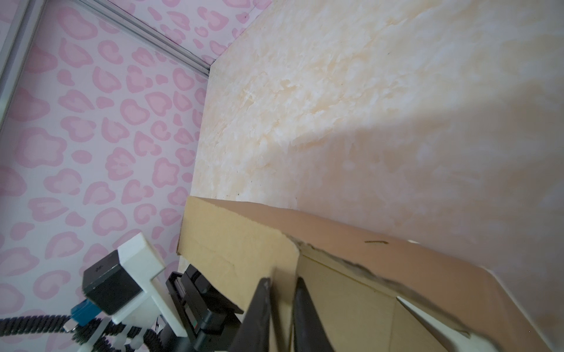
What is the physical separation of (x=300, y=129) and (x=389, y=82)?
132mm

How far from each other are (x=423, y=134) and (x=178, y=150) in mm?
680

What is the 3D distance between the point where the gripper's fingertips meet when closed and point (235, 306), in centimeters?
14.5

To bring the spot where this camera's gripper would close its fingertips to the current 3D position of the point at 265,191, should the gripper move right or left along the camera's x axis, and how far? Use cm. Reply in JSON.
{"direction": "left", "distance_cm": 2.7}

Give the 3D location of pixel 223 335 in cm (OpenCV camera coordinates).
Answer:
(-5.2, 13.4, 17.9)

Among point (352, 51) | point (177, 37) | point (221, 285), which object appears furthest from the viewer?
point (177, 37)

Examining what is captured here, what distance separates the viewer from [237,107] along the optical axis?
1.581 feet

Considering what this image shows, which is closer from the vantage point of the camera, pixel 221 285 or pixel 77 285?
pixel 221 285

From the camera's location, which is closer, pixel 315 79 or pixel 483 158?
pixel 483 158

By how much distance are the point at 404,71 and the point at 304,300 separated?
0.247m

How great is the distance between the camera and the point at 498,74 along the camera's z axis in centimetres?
16.5

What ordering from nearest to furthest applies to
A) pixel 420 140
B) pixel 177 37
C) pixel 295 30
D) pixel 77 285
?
pixel 420 140 < pixel 295 30 < pixel 77 285 < pixel 177 37

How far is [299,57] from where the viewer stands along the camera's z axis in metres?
0.351

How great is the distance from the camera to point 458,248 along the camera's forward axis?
0.163 meters

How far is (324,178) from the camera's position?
0.269 metres

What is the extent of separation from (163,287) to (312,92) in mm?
300

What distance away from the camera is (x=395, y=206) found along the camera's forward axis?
0.201 metres

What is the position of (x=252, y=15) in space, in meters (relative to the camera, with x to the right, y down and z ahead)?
(-0.072, -0.398, 0.522)

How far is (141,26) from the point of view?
0.582 metres

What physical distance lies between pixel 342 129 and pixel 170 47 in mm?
665

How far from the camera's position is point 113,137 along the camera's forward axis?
0.552 metres

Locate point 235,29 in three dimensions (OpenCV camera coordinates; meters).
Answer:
(-0.128, -0.399, 0.571)

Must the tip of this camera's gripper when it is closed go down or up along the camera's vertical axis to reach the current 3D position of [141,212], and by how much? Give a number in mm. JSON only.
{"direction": "down", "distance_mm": 49}

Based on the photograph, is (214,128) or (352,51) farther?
(214,128)

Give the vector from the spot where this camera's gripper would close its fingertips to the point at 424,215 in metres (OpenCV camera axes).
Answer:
(0.134, -0.017, 0.088)

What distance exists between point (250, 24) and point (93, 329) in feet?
2.008

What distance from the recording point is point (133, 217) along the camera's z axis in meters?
0.575
